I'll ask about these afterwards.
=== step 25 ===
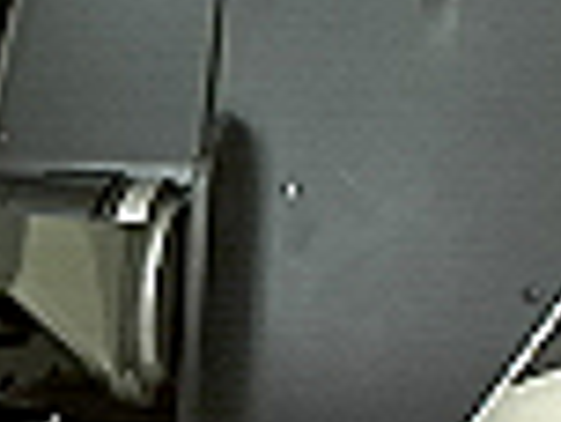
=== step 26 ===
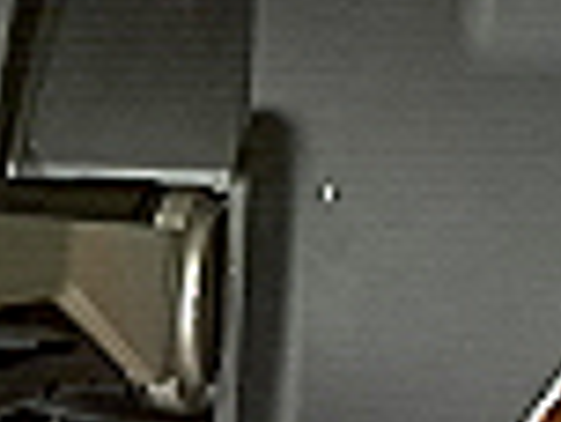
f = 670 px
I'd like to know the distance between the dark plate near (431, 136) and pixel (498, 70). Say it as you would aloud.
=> two inches
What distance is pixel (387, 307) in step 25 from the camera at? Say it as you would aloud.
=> sixteen inches
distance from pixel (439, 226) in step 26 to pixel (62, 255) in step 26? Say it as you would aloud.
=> nine inches
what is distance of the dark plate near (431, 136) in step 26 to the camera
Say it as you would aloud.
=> sixteen inches
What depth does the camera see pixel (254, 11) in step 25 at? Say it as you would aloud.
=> seventeen inches
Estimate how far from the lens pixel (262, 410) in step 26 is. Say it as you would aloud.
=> fifteen inches
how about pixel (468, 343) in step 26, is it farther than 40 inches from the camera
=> no
